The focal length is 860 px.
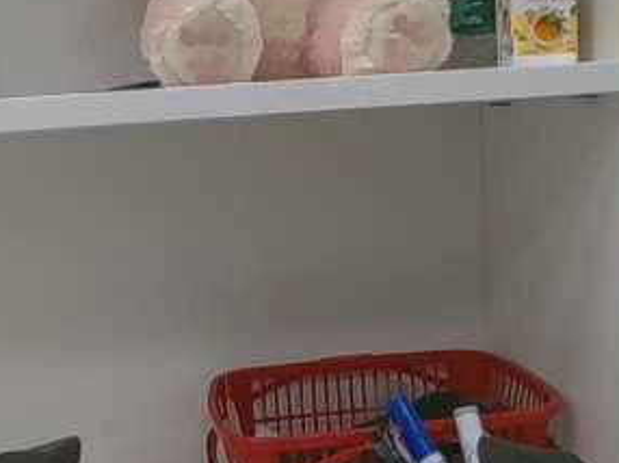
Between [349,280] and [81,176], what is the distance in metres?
0.24

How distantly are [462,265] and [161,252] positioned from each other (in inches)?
10.39

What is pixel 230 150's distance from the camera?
715 millimetres

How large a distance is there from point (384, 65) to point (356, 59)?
1.8 centimetres

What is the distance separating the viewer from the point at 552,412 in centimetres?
61.1

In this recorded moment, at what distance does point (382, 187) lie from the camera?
2.438 ft

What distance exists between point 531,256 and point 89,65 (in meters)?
0.38

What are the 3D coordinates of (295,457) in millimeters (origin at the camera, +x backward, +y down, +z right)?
(-571, 153, -10)

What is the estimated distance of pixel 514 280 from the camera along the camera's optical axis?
0.71m

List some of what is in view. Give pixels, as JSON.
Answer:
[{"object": "red basket", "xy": [375, 416]}]

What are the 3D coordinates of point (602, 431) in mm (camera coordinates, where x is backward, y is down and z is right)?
(-582, 134, 195)

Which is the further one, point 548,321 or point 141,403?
point 141,403

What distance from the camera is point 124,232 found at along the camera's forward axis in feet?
2.32

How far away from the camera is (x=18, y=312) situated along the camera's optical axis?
0.70 m

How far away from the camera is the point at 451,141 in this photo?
2.461 feet

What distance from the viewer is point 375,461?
580 millimetres

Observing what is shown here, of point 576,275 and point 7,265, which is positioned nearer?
point 576,275

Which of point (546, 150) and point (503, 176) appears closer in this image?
point (546, 150)
